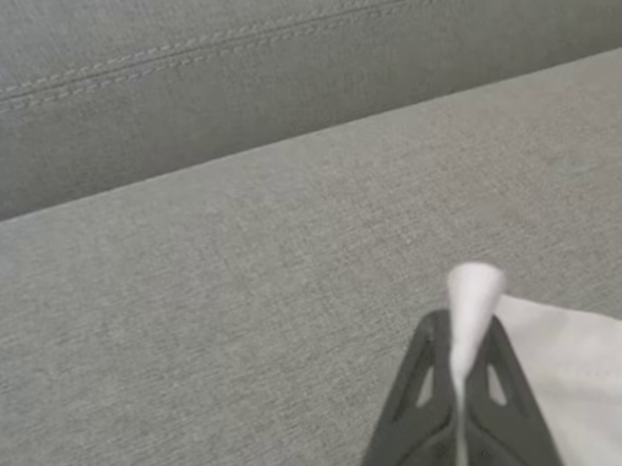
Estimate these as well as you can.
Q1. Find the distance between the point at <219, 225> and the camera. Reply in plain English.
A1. I'd estimate 22.2 centimetres.

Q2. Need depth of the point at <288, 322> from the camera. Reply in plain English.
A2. It's 18.8 centimetres away.

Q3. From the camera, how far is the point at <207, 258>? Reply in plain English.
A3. Its depth is about 21.0 centimetres.

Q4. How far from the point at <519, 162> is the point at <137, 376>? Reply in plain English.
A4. I get 15.2 centimetres.

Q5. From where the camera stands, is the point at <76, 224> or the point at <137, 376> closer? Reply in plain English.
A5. The point at <137, 376> sits closer.

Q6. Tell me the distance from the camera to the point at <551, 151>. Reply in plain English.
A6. Roughly 22.7 centimetres from the viewpoint.

